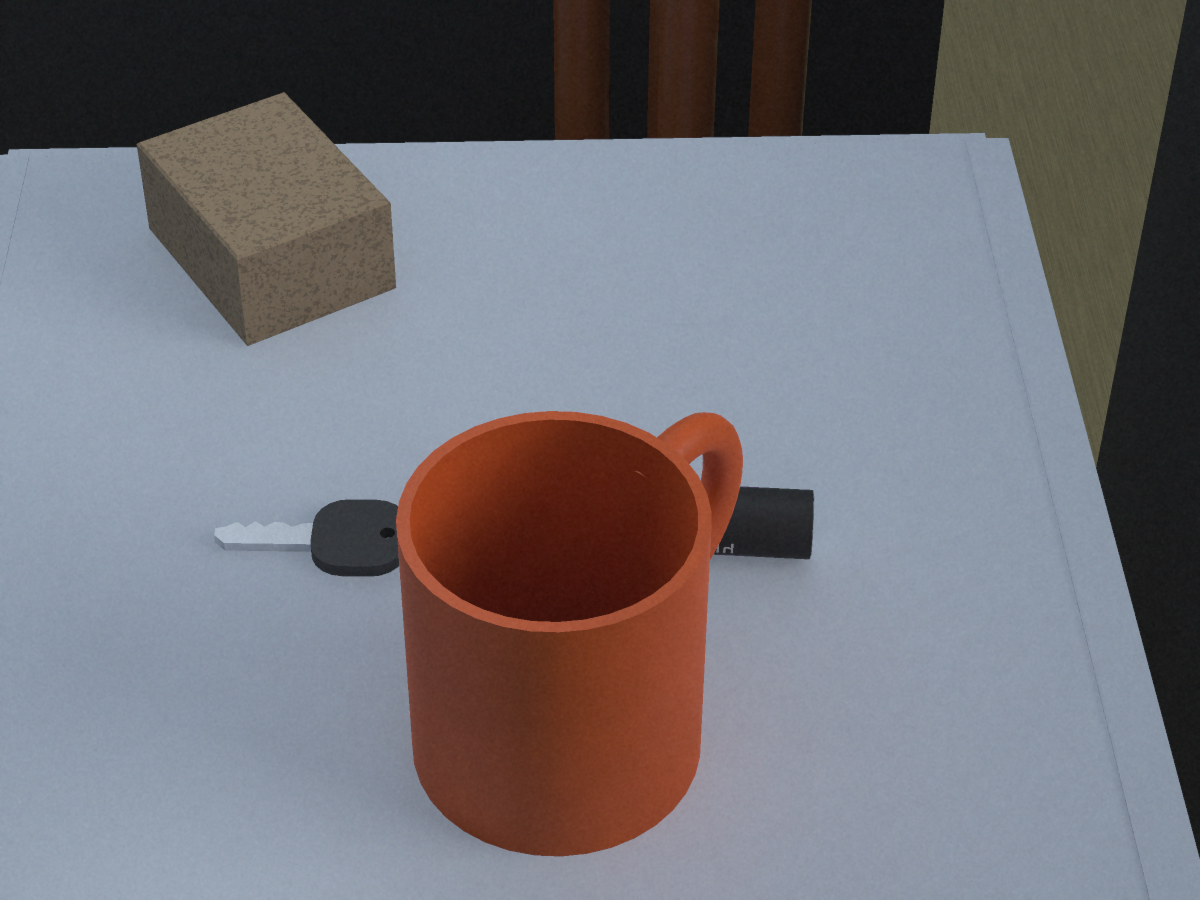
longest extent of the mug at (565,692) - 103mm.
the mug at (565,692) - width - 68mm.
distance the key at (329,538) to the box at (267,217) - 107mm.
